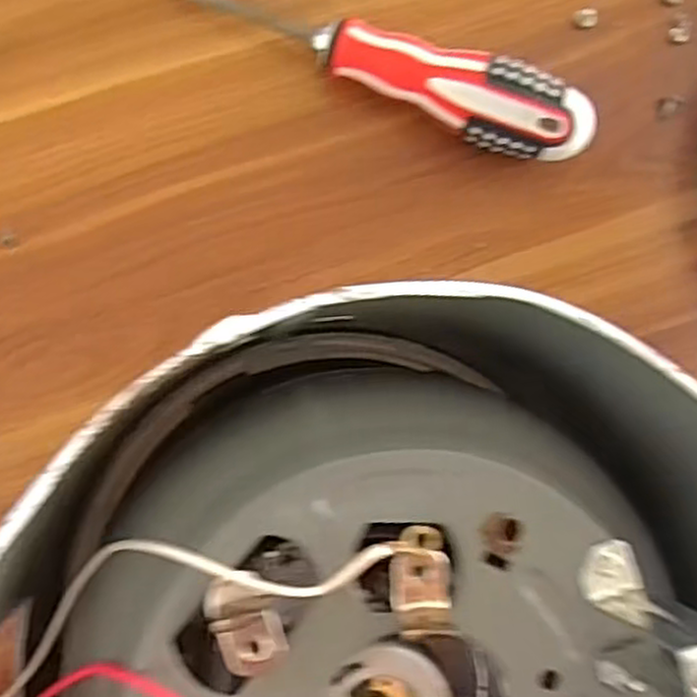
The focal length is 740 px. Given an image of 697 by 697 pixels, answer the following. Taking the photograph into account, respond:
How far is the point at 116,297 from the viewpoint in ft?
1.018

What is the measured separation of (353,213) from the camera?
32.6 centimetres

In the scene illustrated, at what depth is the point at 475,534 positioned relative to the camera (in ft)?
0.602

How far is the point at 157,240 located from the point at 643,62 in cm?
24.2

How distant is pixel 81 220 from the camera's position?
31.2 cm

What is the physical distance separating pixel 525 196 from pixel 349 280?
3.51 inches

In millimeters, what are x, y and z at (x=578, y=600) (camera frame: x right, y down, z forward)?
(57, 62, 185)

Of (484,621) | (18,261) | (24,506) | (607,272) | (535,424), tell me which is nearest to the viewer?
(24,506)

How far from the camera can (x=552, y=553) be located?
186 mm

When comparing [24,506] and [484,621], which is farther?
[484,621]

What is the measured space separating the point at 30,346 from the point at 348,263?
0.137 meters

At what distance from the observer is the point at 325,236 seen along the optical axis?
323 mm

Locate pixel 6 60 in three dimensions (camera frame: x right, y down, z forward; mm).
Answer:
(-149, -125, 317)

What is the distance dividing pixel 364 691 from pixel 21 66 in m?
0.286

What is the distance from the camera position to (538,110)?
0.984ft

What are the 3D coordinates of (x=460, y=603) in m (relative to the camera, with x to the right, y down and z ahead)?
(0.027, 0.062, 0.181)

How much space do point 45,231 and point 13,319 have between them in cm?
3.9

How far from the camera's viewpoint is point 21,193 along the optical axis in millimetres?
310

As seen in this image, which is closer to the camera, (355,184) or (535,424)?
(535,424)

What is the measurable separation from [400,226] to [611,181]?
0.101 metres

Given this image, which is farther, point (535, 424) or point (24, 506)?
point (535, 424)

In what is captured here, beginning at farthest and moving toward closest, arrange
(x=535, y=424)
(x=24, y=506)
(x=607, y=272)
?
1. (x=607, y=272)
2. (x=535, y=424)
3. (x=24, y=506)

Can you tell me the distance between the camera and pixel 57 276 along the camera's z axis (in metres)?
0.306
